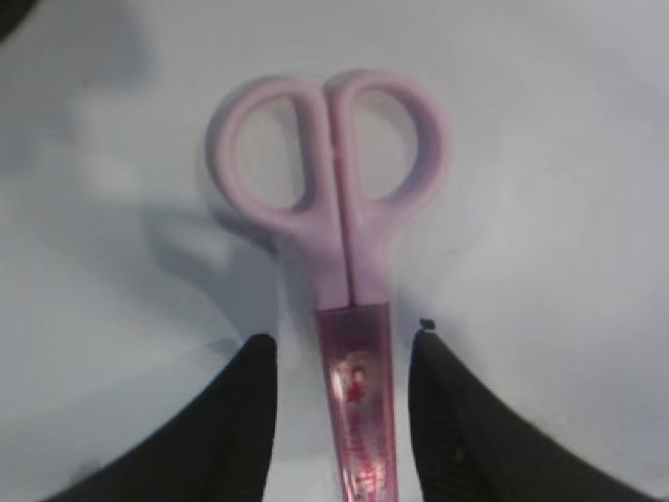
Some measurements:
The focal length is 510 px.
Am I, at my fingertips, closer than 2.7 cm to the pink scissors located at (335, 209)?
no

